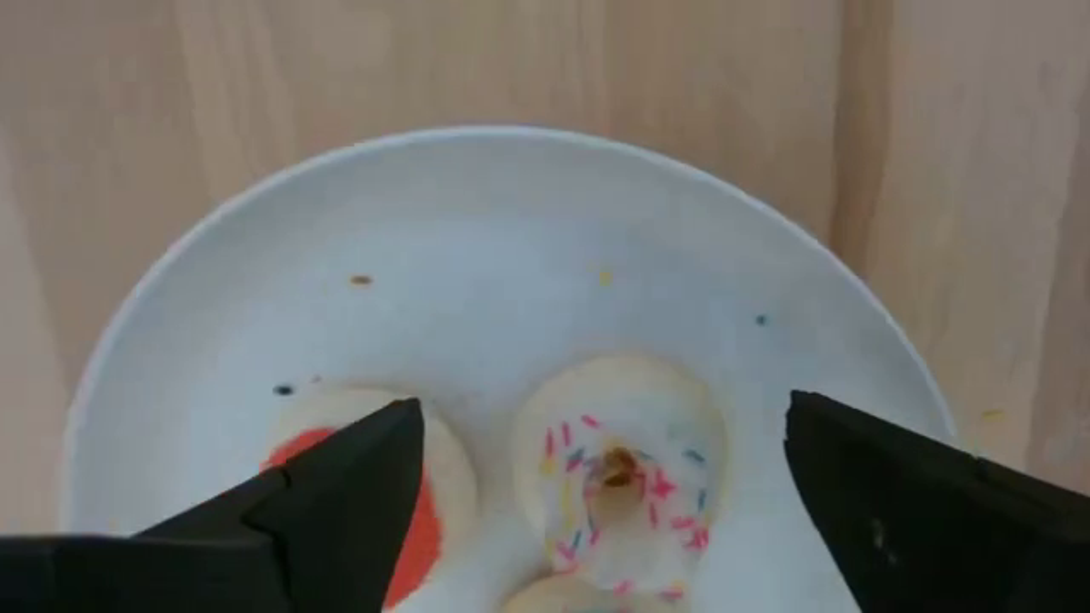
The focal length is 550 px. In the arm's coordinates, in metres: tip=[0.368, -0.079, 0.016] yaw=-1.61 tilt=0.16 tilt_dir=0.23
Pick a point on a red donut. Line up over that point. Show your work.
Red donut: at (426, 530)
Spot straight below the gripper: (598, 391)
Gap right in the picture ≈ -0.037 m
Gap up in the picture ≈ -0.028 m
Picture right, in the arm's axes = (cos(yaw), sin(yaw)) = (cos(-1.61), sin(-1.61)) = (-0.039, -0.999)
Picture up, in the arm's axes = (-sin(yaw), cos(yaw)) = (0.999, -0.039)
Move = gap right * picture right + gap up * picture up = -0.037 * (-0.039, -0.999) + (-0.028) * (0.999, -0.039) = (-0.027, 0.038) m
New position = tip + move = (0.368, -0.079) + (-0.027, 0.038) = (0.341, -0.041) m
Distance to move = sqrt((-0.027)^2 + 0.038^2) = 0.047 m
Already lined up (within 0.02 m)? 0.047 >= 0.02, so no
